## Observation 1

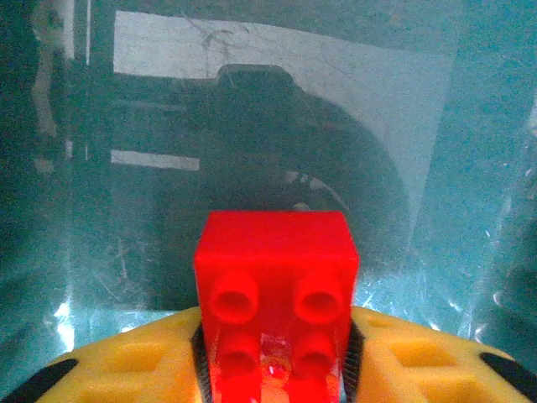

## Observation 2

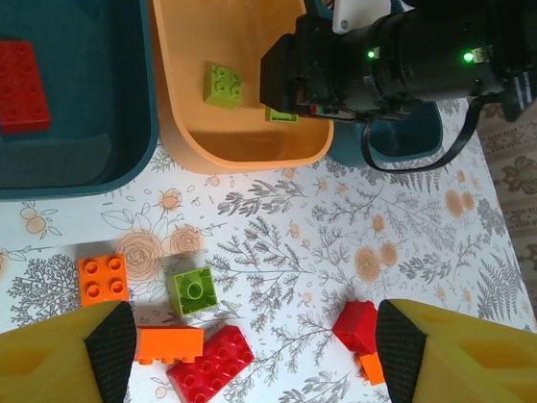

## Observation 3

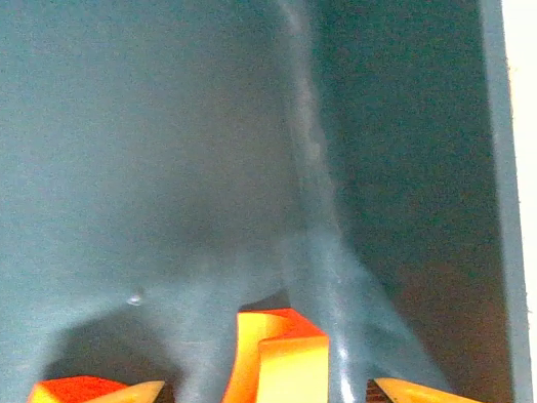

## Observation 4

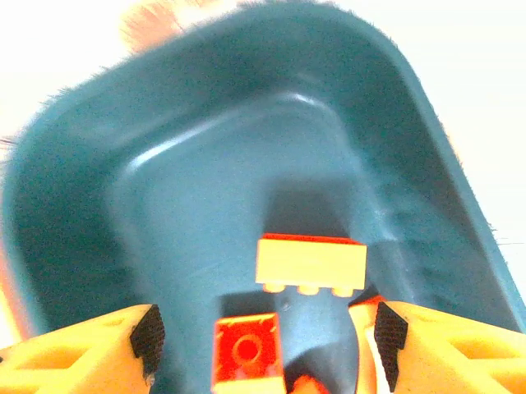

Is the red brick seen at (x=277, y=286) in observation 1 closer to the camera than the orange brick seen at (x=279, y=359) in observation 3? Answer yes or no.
Yes.
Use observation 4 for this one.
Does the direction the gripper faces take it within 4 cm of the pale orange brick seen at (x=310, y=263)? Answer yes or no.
Yes.
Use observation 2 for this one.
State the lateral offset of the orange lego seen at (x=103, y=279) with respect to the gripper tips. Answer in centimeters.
10.5 cm to the left.
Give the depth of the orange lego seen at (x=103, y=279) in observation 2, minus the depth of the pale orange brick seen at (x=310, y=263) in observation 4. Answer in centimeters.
12.2 cm.
